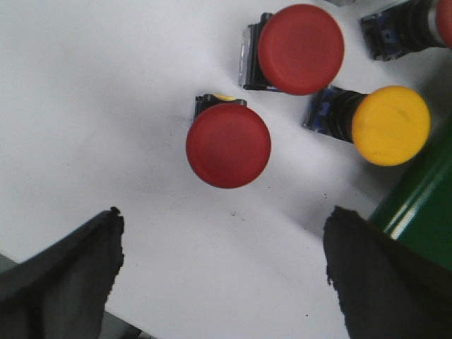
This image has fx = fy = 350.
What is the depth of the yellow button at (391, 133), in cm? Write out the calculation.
Physical size ≈ 3.8 cm
Edge pixels: (391, 86), (391, 165)
Size in pixels = 165 − 86 = 79 px
Depth = focal length × physical size / size in pixels = 350 × 3.8 / 79 = 16.8 cm
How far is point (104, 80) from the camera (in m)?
0.21
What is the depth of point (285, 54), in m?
0.15
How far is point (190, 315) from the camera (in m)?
0.25
